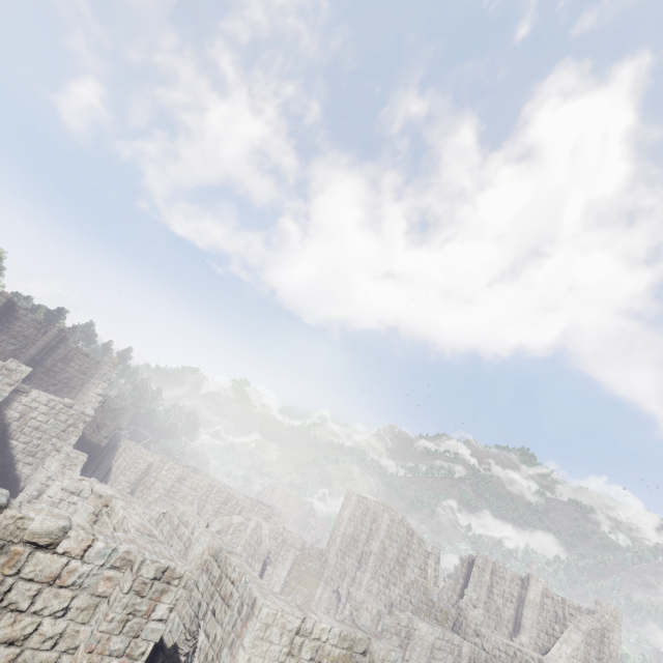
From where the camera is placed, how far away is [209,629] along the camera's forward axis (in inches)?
400

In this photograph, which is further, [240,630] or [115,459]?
[115,459]

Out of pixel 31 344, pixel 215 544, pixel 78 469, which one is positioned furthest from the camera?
pixel 31 344

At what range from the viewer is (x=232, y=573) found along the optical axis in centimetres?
1098

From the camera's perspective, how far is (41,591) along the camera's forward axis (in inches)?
244

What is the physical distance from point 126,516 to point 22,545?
3472mm

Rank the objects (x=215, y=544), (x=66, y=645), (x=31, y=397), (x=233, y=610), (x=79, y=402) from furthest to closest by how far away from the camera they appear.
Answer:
(x=79, y=402) → (x=31, y=397) → (x=215, y=544) → (x=233, y=610) → (x=66, y=645)

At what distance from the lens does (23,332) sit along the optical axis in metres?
27.9

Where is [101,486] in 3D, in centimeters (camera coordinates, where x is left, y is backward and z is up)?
(759, -1091, -510)

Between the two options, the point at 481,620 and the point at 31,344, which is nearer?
the point at 481,620

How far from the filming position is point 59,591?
6.37m

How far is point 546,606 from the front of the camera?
26.9 meters

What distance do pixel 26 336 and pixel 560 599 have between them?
1928 inches

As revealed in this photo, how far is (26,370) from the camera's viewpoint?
20.9 m

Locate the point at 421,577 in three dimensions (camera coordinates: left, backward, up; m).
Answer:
(-6.98, -25.83, -19.17)

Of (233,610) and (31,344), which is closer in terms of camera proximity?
(233,610)

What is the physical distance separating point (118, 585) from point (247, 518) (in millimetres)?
23697

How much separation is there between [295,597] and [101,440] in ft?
85.4

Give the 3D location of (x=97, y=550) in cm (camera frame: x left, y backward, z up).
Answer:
(480, -680, -450)

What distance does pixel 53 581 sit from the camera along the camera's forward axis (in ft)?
20.7

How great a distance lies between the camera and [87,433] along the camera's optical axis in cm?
3588

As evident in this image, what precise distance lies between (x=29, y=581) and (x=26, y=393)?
20056 millimetres

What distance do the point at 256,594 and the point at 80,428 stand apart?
65.7 feet
